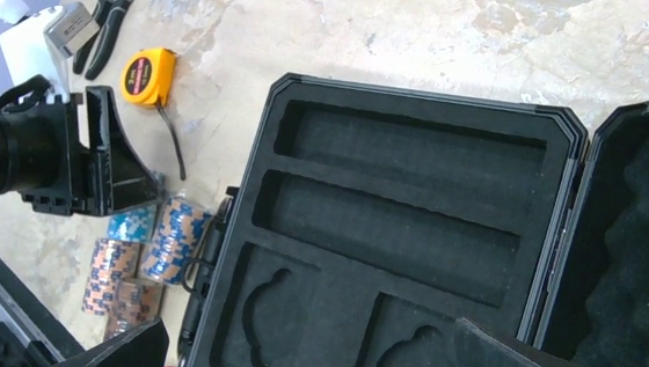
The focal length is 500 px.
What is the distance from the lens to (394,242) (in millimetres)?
315

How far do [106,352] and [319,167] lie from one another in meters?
0.237

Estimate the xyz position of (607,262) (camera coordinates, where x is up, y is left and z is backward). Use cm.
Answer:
(-3.7, -13.4, -23.7)

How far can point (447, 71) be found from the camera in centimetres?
35.6

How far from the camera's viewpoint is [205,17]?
499 millimetres

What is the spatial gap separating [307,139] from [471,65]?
124mm

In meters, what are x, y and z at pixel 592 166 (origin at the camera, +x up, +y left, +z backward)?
(0.008, -0.129, -0.243)

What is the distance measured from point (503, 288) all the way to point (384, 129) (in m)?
0.127

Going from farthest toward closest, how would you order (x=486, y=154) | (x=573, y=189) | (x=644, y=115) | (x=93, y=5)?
(x=93, y=5)
(x=486, y=154)
(x=573, y=189)
(x=644, y=115)

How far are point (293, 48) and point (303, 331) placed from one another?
23.9cm

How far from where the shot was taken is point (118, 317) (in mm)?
422

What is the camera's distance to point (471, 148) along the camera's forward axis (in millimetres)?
302

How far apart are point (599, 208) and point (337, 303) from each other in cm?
15.1

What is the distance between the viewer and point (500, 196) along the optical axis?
0.286 m

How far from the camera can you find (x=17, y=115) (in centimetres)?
36.2

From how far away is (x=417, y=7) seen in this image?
14.90 inches

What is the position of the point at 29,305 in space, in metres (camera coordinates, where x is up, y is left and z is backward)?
(-0.139, 0.337, -0.562)

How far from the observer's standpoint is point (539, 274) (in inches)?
9.83

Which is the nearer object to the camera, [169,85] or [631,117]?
[631,117]

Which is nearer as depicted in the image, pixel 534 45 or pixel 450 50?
pixel 534 45

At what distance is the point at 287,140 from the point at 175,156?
16.7 centimetres

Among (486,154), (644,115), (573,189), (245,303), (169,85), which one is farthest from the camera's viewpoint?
(169,85)

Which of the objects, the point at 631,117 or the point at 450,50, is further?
the point at 450,50
